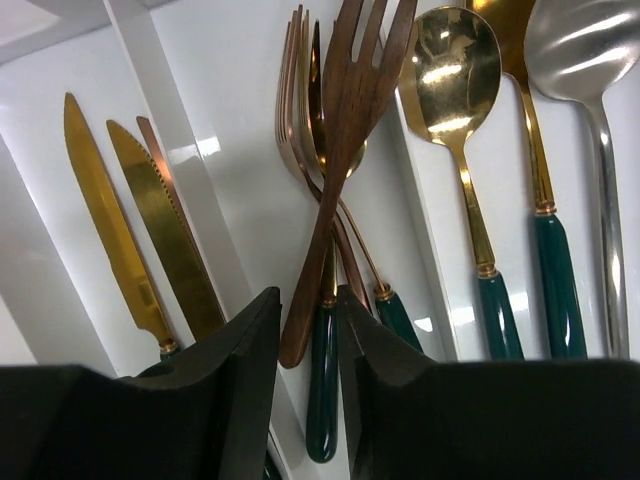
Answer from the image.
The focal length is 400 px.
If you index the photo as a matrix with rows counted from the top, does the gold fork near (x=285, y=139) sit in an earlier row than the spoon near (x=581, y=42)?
no

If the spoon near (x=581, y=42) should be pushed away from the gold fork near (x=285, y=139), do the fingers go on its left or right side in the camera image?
left

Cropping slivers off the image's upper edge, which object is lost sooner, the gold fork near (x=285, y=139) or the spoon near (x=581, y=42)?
the spoon

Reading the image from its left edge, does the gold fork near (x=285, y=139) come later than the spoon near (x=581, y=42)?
no

